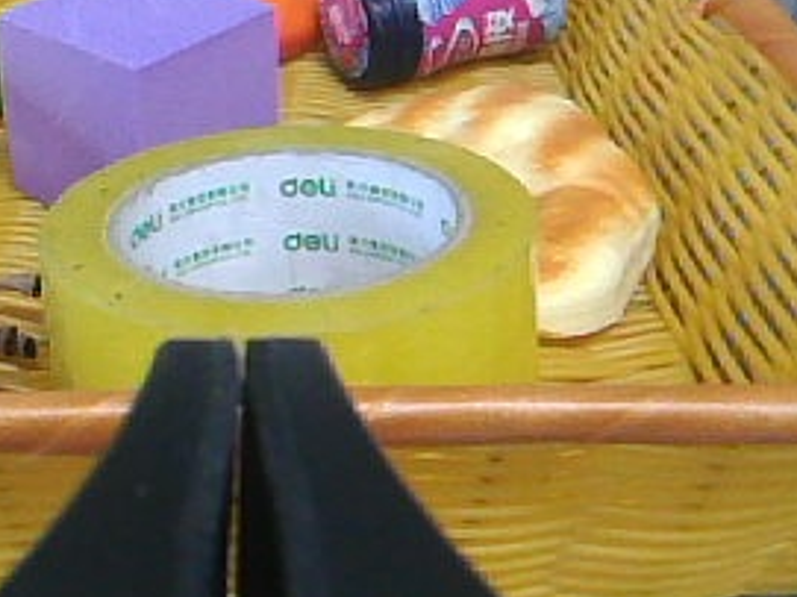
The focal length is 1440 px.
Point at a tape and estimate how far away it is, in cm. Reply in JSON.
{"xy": [377, 245], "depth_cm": 35.4}
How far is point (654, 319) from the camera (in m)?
0.362
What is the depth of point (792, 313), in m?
0.311
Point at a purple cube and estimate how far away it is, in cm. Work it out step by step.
Pixel: (136, 60)
Opposite edges: (6, 113), (275, 17)
Apparent size = √((275 - 6)² + (113 - 17)²) = 286 px
Physical size ≈ 8.5 cm
Distance from the camera = focal length × physical size / apparent size = 1440 × 8.5 / 286 = 42.8 cm
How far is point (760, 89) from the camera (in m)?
0.373
